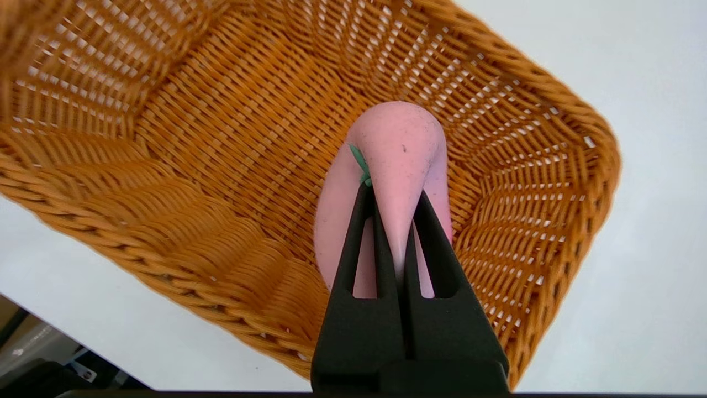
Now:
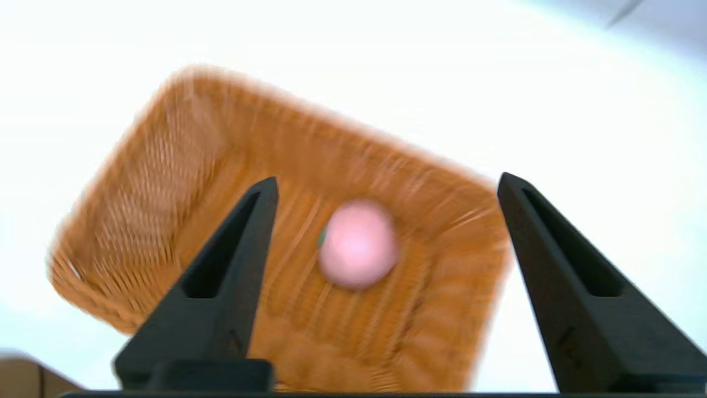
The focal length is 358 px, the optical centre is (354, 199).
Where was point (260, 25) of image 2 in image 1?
out of view
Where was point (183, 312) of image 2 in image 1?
on the gripper
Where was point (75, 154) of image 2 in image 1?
out of view
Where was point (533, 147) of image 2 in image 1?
[580, 84]
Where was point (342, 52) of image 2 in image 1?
out of view
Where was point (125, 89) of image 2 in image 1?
out of view
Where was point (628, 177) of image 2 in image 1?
[669, 141]
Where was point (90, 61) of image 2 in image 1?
out of view
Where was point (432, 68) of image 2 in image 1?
out of view
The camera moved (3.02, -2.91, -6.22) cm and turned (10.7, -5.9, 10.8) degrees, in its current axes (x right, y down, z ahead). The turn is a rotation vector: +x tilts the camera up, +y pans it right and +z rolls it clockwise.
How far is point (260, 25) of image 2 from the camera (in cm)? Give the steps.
Same point in image 1: out of view, so can't triangulate
Depth ~ 44.6 cm
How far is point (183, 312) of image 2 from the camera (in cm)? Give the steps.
Same point in image 1: it moves with the camera, so can't triangulate
Depth ~ 7.3 cm
